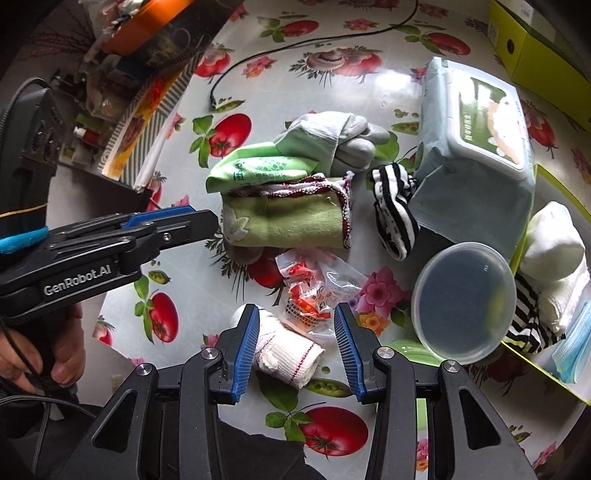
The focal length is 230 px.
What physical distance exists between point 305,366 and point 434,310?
0.095 meters

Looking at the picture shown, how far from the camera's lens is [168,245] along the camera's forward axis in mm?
116

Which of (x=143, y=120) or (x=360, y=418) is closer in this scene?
(x=360, y=418)

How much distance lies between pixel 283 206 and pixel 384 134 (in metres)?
0.106

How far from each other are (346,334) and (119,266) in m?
0.104

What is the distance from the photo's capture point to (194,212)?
0.131 m

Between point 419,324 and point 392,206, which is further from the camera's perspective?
point 392,206

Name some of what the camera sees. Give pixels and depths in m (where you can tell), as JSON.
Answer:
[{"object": "black-and-white striped sock", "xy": [393, 214], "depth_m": 0.130}, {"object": "round lidded plastic tub", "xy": [463, 302], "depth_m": 0.101}, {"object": "rolled white sock", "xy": [287, 349], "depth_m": 0.153}, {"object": "yellow-green tray", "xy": [546, 364]}]

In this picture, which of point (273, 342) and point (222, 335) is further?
point (273, 342)

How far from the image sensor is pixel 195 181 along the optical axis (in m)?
0.263

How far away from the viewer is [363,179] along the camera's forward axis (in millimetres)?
186

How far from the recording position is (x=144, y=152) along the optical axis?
1.084 feet

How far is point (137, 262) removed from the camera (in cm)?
8.3

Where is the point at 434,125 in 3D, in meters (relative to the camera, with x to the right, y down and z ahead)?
(0.096, -0.087, 0.117)

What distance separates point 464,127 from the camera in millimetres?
98

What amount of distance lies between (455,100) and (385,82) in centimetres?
12.0

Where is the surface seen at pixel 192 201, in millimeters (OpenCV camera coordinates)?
(-128, -62, 259)

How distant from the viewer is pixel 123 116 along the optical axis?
0.389m
